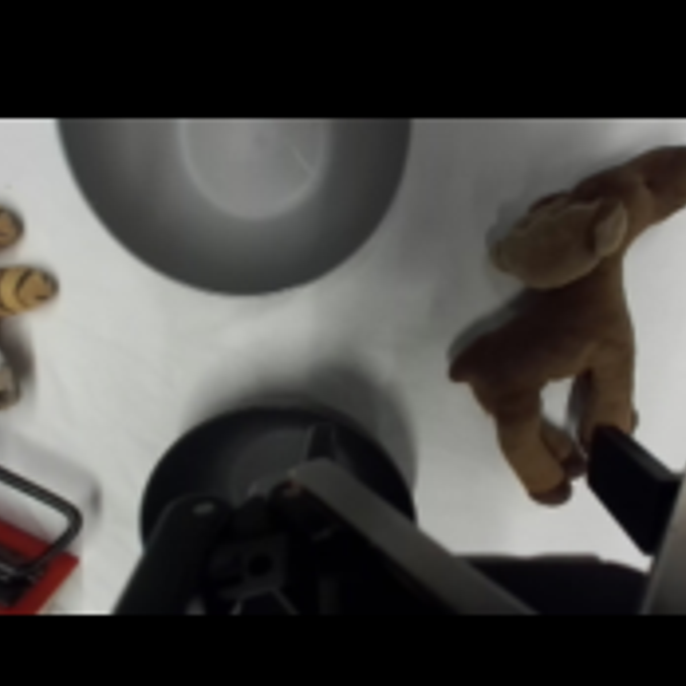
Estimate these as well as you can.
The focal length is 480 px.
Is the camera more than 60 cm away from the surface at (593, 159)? No
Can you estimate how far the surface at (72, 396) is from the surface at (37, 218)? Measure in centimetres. 12.0
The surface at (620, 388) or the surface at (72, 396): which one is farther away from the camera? surface at (72, 396)
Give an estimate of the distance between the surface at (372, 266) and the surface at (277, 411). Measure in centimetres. 11.7
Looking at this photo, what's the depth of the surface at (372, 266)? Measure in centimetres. 31.8
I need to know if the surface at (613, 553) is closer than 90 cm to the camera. Yes
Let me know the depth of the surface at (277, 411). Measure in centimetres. 32.6
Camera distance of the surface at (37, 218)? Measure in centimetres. 31.9
